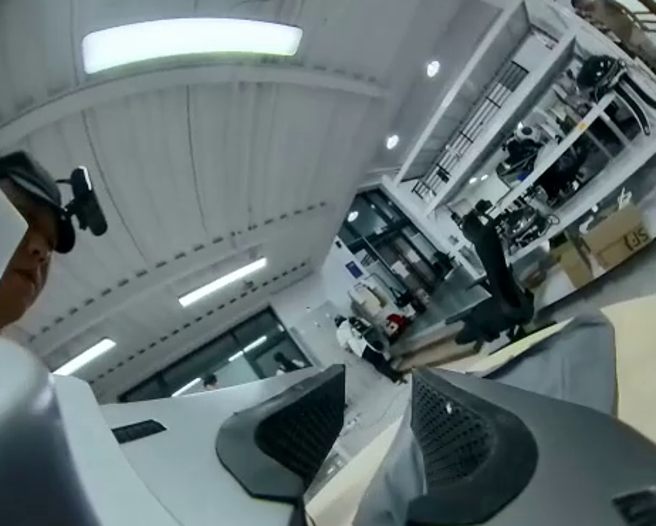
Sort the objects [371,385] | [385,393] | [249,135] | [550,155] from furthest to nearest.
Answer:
1. [371,385]
2. [385,393]
3. [249,135]
4. [550,155]

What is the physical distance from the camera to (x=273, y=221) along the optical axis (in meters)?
2.979

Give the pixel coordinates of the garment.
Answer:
(572,358)

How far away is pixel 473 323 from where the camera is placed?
114.2 centimetres

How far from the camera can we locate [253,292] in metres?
4.295

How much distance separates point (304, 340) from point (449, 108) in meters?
3.707

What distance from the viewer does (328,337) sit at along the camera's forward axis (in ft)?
12.269

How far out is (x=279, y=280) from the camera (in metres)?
4.527

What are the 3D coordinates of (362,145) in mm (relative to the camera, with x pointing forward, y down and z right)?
(2542, -1504, 395)

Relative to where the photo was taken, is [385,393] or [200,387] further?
[200,387]

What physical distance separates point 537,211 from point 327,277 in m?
4.178

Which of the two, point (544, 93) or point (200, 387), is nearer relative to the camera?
point (544, 93)

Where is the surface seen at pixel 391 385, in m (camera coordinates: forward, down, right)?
(2.883, 1.864, 0.882)

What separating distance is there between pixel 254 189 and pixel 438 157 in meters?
2.002

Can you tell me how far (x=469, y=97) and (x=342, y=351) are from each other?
3.875 m

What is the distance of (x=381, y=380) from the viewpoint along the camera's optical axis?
3392 mm

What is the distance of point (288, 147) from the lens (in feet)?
6.976

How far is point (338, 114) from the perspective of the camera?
2093 mm
